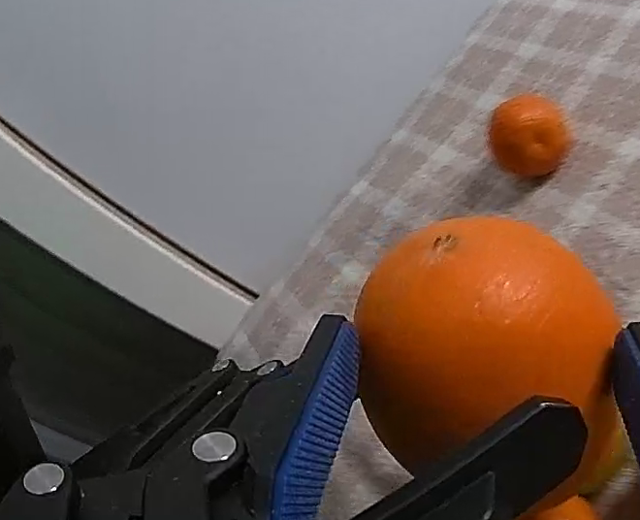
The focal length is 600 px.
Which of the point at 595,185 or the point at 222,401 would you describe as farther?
the point at 595,185

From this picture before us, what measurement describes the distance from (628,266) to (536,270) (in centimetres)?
12.1

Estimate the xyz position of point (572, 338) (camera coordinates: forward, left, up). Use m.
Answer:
(0.108, -0.048, -0.016)

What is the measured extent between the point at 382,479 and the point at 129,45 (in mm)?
246

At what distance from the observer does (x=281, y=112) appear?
35.0 centimetres

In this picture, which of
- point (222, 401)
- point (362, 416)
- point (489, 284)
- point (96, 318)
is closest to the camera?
point (489, 284)

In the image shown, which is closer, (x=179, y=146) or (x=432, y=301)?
(x=432, y=301)

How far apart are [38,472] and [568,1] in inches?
13.38

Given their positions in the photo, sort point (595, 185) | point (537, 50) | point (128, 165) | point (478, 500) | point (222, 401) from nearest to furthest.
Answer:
point (478, 500) < point (222, 401) < point (595, 185) < point (537, 50) < point (128, 165)

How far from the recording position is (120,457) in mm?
164

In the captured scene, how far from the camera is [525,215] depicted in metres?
0.256

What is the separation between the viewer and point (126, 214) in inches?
13.35

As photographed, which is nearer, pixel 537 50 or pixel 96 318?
pixel 537 50

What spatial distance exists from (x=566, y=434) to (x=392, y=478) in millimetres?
154

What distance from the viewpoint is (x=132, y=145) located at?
321 mm

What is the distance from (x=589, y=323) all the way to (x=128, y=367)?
0.383m

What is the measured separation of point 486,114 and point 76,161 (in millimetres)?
228

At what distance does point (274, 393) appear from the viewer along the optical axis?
100 mm

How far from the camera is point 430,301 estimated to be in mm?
117

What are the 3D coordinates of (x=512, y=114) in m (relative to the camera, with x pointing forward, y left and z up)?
(0.246, -0.083, 0.063)

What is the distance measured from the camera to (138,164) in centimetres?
32.7

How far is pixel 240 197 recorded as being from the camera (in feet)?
1.190

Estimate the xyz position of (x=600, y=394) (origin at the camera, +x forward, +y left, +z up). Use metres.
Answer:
(0.109, -0.055, -0.029)
